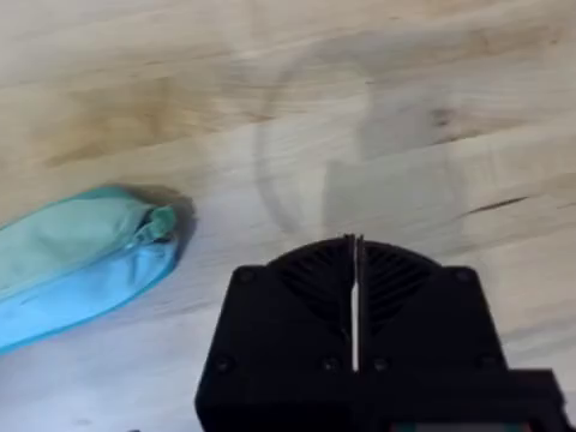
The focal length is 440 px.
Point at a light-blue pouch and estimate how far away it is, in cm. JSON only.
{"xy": [75, 258], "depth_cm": 26.9}
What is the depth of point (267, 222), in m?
0.35
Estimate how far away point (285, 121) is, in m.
0.33
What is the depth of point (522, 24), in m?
0.33
